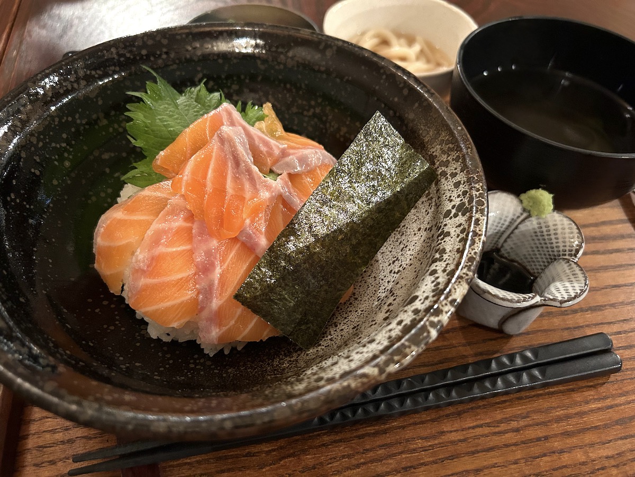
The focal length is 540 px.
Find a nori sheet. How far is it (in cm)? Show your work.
Pixel: (337, 232)
Edge pixels: (269, 321), (404, 142)
Size in pixels = √((404 - 269)² + (321 - 142)²) = 224 px
Physical size ≈ 10.1 cm
Distance from the camera = focal length × physical size / size in pixels = 540 × 10.1 / 224 = 24.3 cm
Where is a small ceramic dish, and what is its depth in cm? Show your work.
Pixel: (524, 266)
Edge pixels: (495, 327), (552, 212)
Size in pixels = √((552 - 495)² + (327 - 212)²) = 128 px
Physical size ≈ 6.9 cm
Distance from the camera = focal length × physical size / size in pixels = 540 × 6.9 / 128 = 29.1 cm
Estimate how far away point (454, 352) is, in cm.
28.3
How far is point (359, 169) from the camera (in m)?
0.250
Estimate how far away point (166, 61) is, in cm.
29.8
